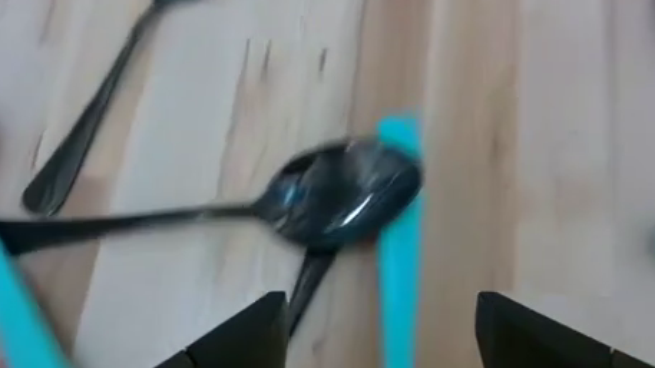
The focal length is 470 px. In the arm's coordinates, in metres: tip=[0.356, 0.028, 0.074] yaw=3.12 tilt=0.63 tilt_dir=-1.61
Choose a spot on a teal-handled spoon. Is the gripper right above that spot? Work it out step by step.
Teal-handled spoon: pixel (396, 278)
Where the gripper would land: (363, 335)
Error right in the image ≈ 0.013 m
Error up in the image ≈ 0.021 m
Image right, in the arm's axes = (cos(yaw), sin(yaw)) = (cos(3.12), sin(3.12)) = (-1.000, 0.022)
Image up, in the arm's axes = (-sin(yaw), cos(yaw)) = (-0.022, -1.000)
Move = error right * image right + error up * image up = 0.013 * (-1.000, 0.022) + 0.021 * (-0.022, -1.000) = (-0.013, -0.021) m
Goal = tip + move = (0.356, 0.028) + (-0.013, -0.021) = (0.343, 0.007) m
Length of the move = sqrt((-0.013)^2 + (-0.021)^2) = 0.025 m
Lined up (within 0.02 m)? 0.025 >= 0.02, so no
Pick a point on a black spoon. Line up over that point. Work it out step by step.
Black spoon: pixel (324, 196)
Where the gripper would land: (363, 335)
Error right in the image ≈ -0.016 m
Error up in the image ≈ 0.051 m
Image right, in the arm's axes = (cos(yaw), sin(yaw)) = (cos(3.12), sin(3.12)) = (-1.000, 0.022)
Image up, in the arm's axes = (-sin(yaw), cos(yaw)) = (-0.022, -1.000)
Move = error right * image right + error up * image up = -0.016 * (-1.000, 0.022) + 0.051 * (-0.022, -1.000) = (0.015, -0.051) m
Goal = tip + move = (0.356, 0.028) + (0.015, -0.051) = (0.371, -0.023) m
Length of the move = sqrt(0.015^2 + (-0.051)^2) = 0.053 m
Lined up to begin with (within 0.02 m)? 0.053 >= 0.02, so no
